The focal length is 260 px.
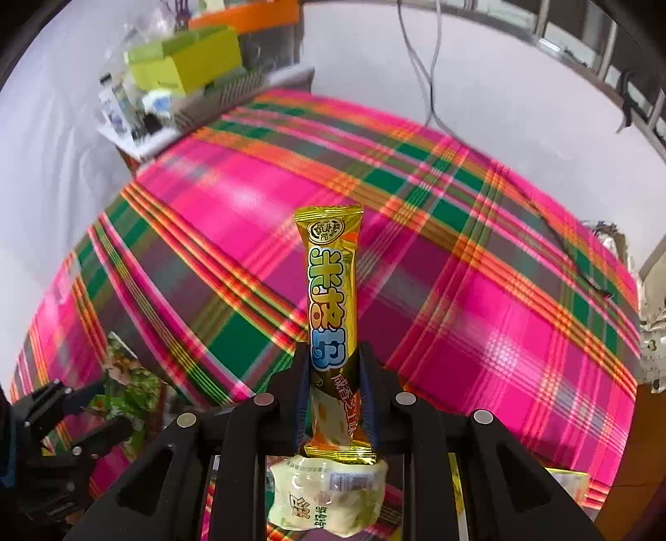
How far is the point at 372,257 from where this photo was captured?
0.666 ft

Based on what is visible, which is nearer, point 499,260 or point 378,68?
point 499,260

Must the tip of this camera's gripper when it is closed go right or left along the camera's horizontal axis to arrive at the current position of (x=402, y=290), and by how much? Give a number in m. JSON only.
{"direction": "right", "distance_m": 0.052}

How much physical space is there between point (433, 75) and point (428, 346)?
543mm

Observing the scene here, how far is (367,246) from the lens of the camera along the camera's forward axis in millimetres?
208

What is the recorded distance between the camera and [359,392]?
0.100m

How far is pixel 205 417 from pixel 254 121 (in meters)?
0.393

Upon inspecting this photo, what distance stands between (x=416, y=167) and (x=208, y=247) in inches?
9.26

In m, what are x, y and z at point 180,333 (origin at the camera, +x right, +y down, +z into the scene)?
(-0.121, 0.040, 0.175)

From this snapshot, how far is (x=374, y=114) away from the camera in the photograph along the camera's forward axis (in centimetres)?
32.3

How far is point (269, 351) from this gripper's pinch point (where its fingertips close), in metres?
0.061

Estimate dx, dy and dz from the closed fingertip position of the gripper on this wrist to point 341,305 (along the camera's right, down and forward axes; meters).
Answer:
(0.003, -0.027, -0.019)

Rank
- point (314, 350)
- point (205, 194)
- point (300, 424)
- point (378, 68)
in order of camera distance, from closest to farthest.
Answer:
point (300, 424)
point (314, 350)
point (205, 194)
point (378, 68)

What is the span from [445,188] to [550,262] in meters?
0.145

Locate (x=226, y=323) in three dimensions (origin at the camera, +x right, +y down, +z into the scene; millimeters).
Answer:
(-79, 31, 179)

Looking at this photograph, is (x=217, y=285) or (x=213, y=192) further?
(x=213, y=192)

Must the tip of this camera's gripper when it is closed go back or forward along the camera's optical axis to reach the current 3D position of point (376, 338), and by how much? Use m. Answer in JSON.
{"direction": "forward", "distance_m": 0.043}

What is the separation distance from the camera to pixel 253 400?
0.253 ft

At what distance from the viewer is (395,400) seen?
7.5 cm

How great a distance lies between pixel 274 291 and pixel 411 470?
6.31 inches

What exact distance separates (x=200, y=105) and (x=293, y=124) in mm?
224

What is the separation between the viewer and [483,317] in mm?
177

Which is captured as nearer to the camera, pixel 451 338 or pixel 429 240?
pixel 451 338

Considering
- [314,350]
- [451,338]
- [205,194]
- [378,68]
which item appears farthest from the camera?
[378,68]

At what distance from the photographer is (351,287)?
113mm

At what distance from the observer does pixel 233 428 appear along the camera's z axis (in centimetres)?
6.2

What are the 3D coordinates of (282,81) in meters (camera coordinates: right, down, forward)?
(-0.120, -0.486, 0.470)
